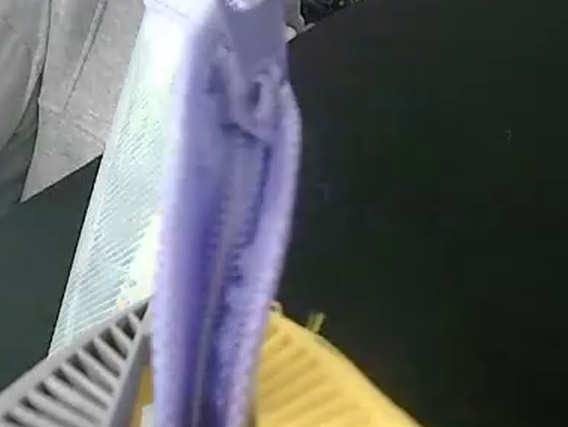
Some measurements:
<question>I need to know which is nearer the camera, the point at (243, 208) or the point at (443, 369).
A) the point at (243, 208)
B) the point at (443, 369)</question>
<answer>A</answer>
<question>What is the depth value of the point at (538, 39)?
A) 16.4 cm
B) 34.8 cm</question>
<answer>B</answer>
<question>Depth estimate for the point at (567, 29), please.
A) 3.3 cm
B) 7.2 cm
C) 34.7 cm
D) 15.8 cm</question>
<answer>C</answer>
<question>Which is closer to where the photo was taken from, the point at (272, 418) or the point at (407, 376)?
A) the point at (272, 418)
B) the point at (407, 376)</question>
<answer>A</answer>
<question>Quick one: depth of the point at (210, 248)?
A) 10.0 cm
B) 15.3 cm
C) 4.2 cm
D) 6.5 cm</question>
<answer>A</answer>
